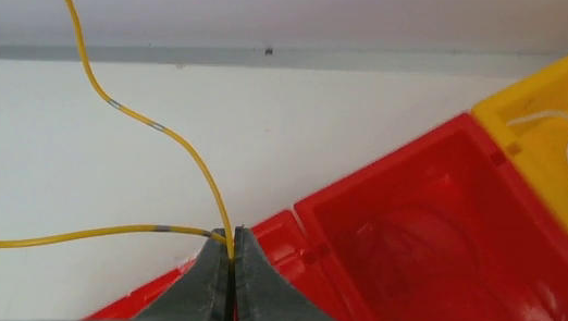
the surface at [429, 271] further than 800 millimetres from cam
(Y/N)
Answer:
N.
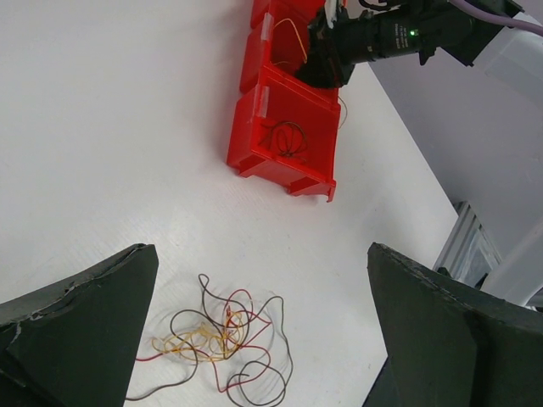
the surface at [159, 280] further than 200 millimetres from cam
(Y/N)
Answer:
Y.
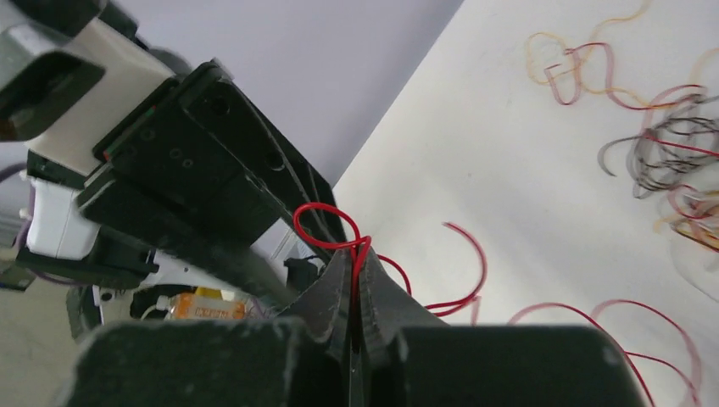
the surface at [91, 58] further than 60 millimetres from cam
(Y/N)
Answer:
Y.
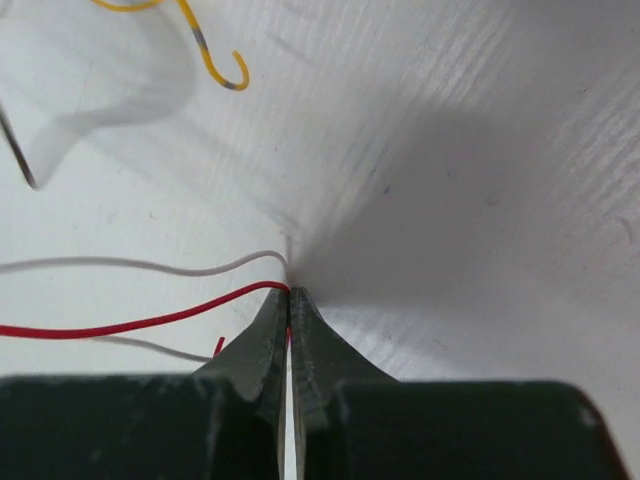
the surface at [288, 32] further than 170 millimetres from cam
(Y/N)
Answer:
N.
